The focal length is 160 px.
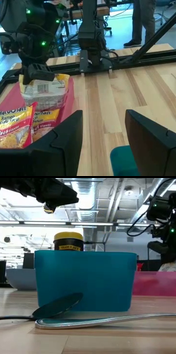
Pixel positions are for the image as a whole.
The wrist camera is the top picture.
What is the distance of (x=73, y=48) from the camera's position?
8.499ft

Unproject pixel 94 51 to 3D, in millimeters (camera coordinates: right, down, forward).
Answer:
(22, -132, 576)

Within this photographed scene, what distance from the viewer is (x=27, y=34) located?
1.091 feet

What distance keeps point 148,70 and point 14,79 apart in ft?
1.72

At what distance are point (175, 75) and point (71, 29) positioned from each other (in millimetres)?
2542

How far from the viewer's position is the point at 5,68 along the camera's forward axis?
2.77 metres

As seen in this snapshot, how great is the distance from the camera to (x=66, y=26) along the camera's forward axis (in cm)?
262.7

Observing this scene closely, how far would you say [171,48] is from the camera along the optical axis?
67.5 cm

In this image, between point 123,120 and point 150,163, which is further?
point 123,120

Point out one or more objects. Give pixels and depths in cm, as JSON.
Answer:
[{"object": "yellow-and-white snack bag", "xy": [44, 93], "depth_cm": 39.4}]

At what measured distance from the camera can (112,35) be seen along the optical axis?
316.6 centimetres

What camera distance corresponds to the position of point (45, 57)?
0.38m

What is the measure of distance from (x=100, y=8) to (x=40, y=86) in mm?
1575

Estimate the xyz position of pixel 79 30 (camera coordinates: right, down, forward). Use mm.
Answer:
(-27, -193, 528)

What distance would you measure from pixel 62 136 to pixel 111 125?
0.35 metres

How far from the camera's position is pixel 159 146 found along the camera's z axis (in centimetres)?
6.3

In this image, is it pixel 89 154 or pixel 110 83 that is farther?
pixel 110 83

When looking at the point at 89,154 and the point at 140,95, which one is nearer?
the point at 89,154
